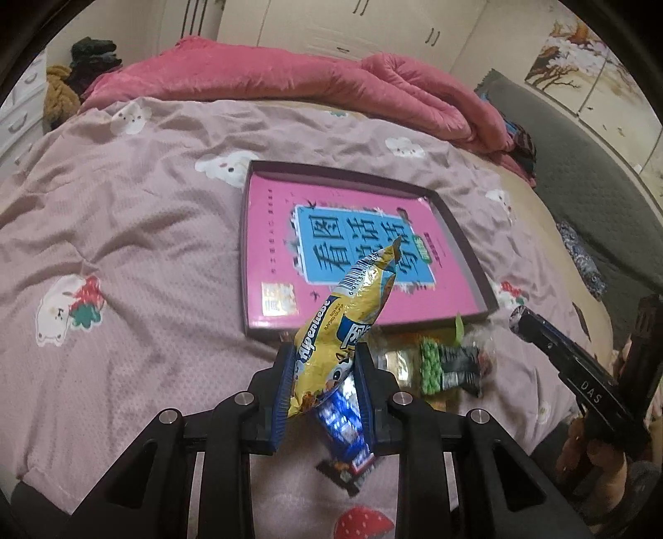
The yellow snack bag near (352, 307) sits 4.5 in from the camera.
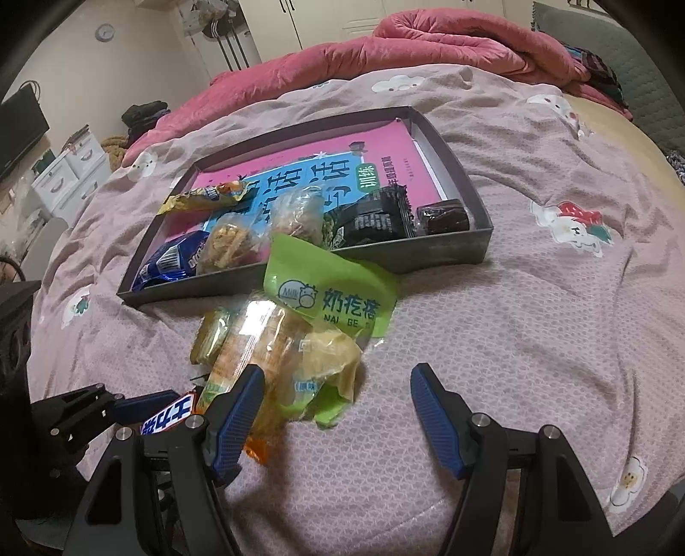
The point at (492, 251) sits 5.7 in from the camera.
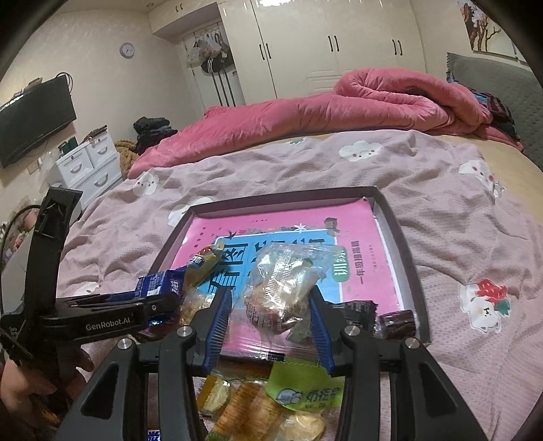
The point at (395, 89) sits 22.6 in from the camera.
